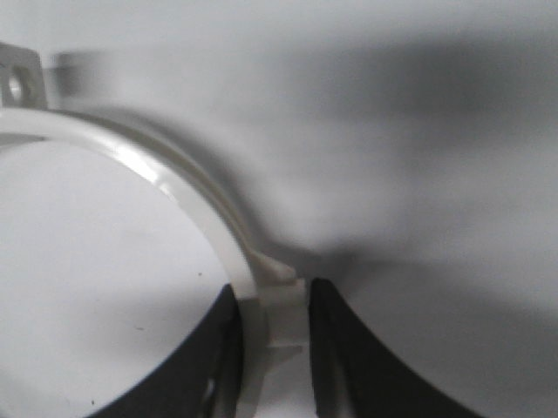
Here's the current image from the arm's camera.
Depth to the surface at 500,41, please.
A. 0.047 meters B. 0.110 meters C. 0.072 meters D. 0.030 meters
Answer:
B
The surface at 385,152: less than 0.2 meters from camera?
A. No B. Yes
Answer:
B
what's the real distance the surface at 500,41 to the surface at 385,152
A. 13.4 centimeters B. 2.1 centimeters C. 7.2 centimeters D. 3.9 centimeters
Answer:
D
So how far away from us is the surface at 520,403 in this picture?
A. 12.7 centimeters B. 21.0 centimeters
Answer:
A
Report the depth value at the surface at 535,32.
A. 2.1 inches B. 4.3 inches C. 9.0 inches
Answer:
B
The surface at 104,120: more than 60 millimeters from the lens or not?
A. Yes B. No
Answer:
A
